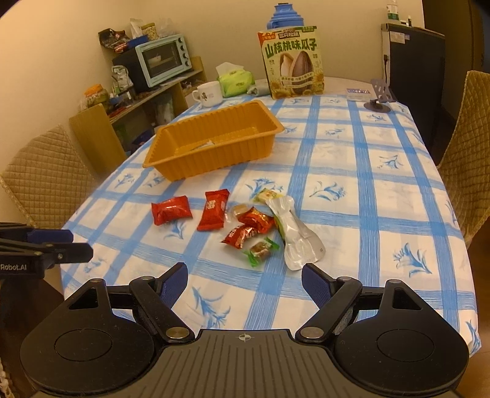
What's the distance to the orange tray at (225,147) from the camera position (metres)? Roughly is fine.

0.40 m

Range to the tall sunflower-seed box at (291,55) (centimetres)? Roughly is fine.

59 cm

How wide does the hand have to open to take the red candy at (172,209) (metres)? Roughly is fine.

0.03 m

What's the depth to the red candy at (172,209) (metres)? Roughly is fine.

0.35 m

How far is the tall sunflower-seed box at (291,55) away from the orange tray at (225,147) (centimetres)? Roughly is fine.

46 cm

